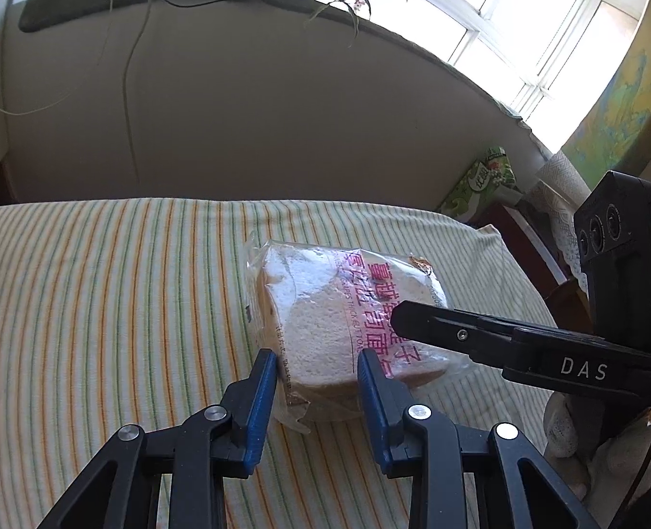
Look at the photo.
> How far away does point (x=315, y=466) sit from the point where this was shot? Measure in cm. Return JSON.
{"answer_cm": 12.8}
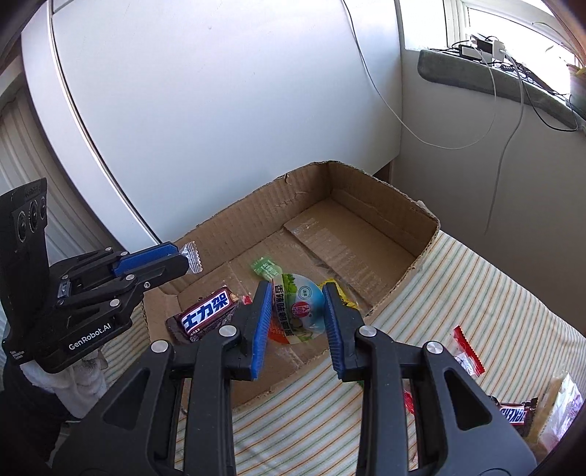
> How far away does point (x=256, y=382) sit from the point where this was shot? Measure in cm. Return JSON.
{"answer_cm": 15.8}
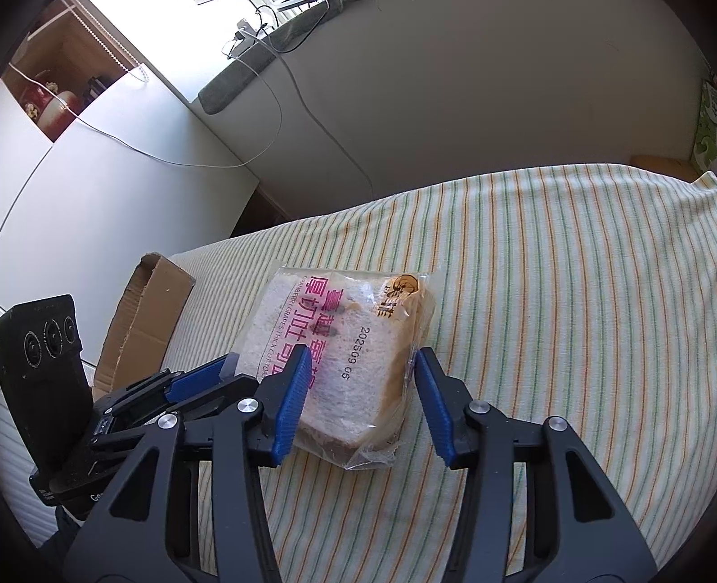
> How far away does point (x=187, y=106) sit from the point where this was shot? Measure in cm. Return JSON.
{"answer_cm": 47.5}
